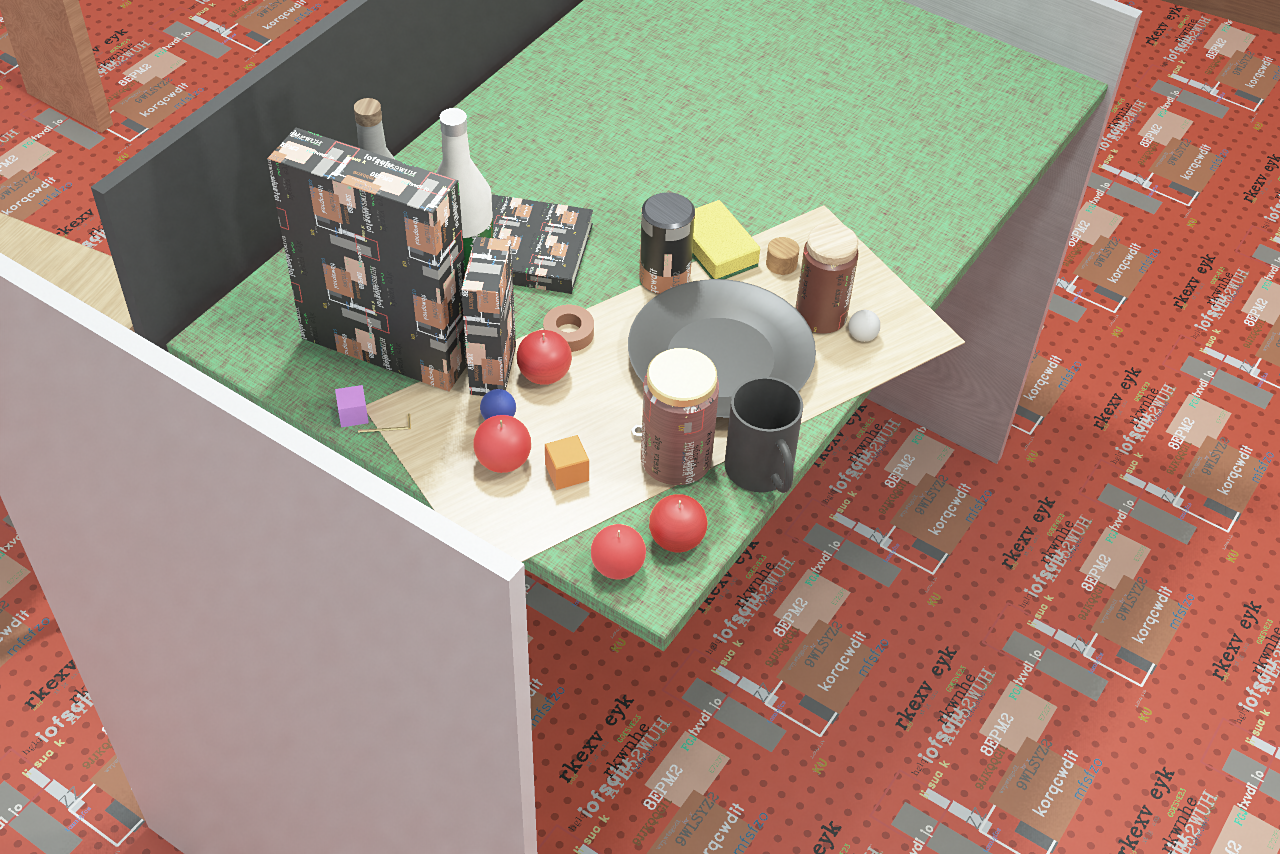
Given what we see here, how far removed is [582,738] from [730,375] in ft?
2.971

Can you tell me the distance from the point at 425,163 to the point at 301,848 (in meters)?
0.926

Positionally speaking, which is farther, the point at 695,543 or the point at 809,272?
the point at 809,272

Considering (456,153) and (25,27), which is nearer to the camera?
(456,153)

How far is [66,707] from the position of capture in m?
2.669

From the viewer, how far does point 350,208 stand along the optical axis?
179.1 cm

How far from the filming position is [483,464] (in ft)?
6.111

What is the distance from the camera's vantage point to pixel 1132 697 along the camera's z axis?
8.983 feet

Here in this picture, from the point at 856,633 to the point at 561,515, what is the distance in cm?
109.3

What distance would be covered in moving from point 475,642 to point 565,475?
49.3 cm

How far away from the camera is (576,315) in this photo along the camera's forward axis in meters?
2.024

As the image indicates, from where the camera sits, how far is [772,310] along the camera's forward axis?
6.704 feet

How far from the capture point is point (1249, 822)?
2596 millimetres

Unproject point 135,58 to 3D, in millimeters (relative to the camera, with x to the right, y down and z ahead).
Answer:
(-1166, -851, 3761)

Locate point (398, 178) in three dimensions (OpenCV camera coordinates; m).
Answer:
(-0.263, -0.271, 1.773)

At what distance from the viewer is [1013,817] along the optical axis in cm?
259.0

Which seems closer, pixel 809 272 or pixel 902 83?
pixel 809 272

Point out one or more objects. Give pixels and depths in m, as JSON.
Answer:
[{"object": "sponge", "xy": [722, 243], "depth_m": 2.093}, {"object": "cylinder", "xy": [782, 255], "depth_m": 2.087}]
